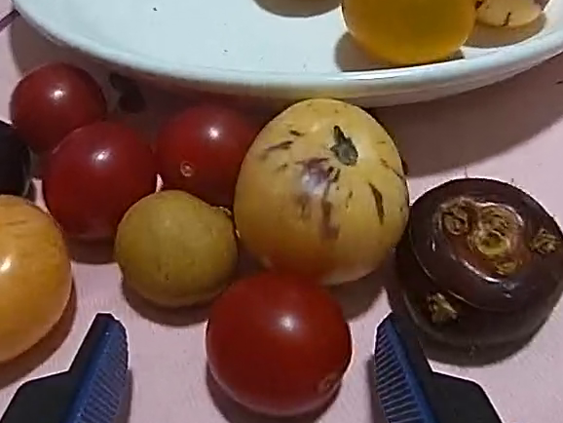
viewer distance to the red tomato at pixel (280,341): 11.2 cm
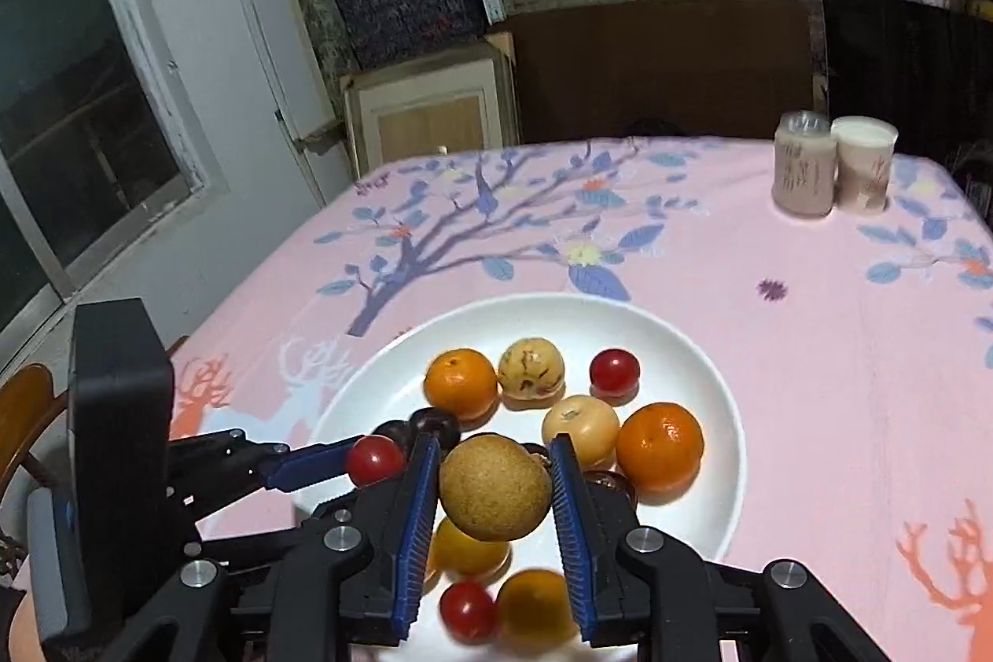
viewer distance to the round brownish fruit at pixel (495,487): 10.7 cm
